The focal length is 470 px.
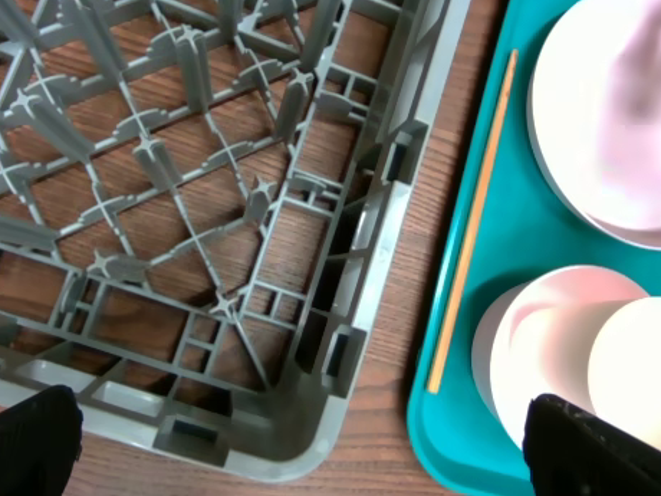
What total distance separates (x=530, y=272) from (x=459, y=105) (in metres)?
0.12

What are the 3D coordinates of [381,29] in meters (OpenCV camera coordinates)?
(0.033, -0.146, 0.312)

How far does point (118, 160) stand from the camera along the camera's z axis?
27.2cm

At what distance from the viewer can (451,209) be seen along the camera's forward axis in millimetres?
315

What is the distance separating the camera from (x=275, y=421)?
232mm

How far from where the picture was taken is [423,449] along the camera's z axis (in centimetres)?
28.4

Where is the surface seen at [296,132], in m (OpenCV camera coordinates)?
(-0.022, -0.072, 0.291)

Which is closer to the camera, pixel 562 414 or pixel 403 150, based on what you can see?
pixel 562 414

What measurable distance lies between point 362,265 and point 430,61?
96 millimetres

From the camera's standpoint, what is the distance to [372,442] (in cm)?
29.4

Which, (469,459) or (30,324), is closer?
(30,324)

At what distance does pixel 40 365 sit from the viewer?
0.631 ft

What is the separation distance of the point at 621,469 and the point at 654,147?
345mm

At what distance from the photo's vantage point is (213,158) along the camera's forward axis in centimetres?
26.3

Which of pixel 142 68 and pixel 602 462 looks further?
pixel 142 68

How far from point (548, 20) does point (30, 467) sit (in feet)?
1.28

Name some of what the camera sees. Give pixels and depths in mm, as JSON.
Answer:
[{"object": "rack", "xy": [131, 203], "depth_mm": 265}]

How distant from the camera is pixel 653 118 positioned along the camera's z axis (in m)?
0.34
